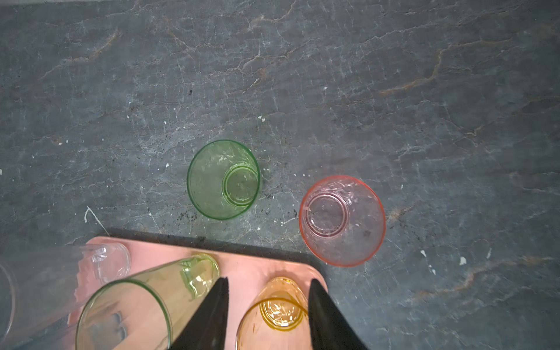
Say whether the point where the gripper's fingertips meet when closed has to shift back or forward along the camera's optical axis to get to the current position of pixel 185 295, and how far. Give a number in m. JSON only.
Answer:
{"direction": "forward", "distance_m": 0.098}

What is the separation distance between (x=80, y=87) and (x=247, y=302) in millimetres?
461

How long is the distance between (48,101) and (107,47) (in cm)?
14.7

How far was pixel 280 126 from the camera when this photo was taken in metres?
0.31

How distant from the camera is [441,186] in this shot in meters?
0.27

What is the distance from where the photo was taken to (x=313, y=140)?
29.9 cm

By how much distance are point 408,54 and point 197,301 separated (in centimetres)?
42.4

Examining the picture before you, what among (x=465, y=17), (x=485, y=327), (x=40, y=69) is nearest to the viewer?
(x=485, y=327)

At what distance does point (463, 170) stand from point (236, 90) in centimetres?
34.8

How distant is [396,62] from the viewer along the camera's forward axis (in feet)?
0.98

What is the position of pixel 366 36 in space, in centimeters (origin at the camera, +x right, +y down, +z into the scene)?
(15.5, -20.4, 30.9)

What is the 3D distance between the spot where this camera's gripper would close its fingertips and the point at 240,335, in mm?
138

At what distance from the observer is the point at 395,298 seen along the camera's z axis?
26.0cm

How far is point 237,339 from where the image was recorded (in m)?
0.19

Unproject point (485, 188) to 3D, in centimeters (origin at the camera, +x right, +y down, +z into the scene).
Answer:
(29.2, 1.7, 26.3)

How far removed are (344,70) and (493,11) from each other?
0.22 m

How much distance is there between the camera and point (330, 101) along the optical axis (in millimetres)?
303

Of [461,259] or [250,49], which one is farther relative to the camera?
[250,49]

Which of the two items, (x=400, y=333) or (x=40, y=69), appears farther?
(x=40, y=69)

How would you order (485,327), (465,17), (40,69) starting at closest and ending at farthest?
(485,327) < (465,17) < (40,69)

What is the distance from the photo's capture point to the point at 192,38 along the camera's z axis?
1.138ft

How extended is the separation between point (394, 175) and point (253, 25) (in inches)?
12.58

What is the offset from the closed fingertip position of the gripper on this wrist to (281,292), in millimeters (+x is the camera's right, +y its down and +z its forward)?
(16, 65, 112)

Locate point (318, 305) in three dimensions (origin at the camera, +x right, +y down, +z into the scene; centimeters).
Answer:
(1.9, 4.6, 7.4)

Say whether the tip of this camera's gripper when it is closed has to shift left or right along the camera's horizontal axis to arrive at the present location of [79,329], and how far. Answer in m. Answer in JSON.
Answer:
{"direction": "left", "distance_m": 0.153}

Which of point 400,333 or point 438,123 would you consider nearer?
point 400,333

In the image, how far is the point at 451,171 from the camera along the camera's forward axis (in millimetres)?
271
